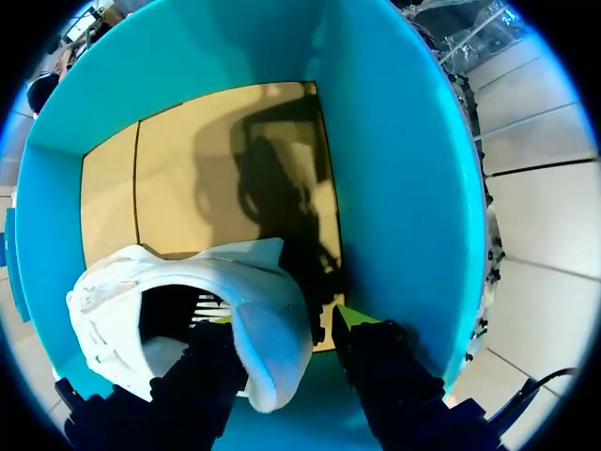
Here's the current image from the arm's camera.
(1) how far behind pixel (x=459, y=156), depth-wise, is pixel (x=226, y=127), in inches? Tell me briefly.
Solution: 5.0 in farther.
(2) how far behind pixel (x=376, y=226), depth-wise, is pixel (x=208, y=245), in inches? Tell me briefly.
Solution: 2.6 in farther.
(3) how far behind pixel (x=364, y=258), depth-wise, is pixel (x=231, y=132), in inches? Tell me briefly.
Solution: 1.7 in farther.
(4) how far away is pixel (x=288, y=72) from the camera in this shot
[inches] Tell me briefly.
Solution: 6.0 in, roughly.
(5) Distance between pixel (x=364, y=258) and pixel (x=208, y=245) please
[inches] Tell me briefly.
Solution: 5.2 in
